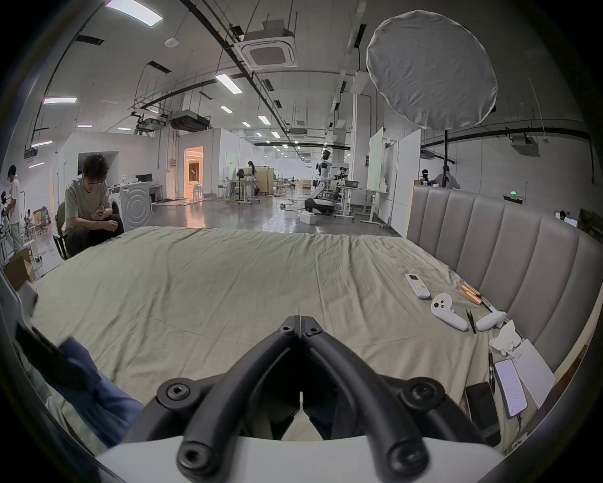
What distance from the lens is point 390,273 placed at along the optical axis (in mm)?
597

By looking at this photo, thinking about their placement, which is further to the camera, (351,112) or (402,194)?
(351,112)

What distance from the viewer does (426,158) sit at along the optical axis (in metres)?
6.774

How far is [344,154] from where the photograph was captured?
20.936ft

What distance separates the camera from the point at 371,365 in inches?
10.33

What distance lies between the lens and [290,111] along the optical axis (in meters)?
6.317

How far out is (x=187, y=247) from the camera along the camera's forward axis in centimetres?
71.2

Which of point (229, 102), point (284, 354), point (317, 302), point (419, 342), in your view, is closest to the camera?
point (284, 354)

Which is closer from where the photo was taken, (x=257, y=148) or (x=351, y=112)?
(x=351, y=112)

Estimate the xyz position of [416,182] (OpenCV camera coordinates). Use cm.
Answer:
(70.4, -36.5, 90.9)

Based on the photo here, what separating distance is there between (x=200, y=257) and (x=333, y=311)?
0.540m

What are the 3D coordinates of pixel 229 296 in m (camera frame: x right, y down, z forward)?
(-0.193, 0.145, 0.435)

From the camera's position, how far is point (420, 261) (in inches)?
27.20

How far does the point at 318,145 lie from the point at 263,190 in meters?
2.862

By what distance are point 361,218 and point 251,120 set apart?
6.257 metres

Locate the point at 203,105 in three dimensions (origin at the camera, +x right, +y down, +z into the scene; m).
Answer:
(-3.838, -5.329, 4.926)

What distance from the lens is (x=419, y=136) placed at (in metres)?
1.899

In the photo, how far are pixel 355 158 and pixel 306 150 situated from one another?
2256 millimetres

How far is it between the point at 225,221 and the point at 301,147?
4.802m

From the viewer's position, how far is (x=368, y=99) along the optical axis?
4466mm

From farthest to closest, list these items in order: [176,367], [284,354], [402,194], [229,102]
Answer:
[229,102] > [402,194] > [176,367] > [284,354]

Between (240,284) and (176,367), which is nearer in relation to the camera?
(176,367)

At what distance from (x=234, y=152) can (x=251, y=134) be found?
113.2cm
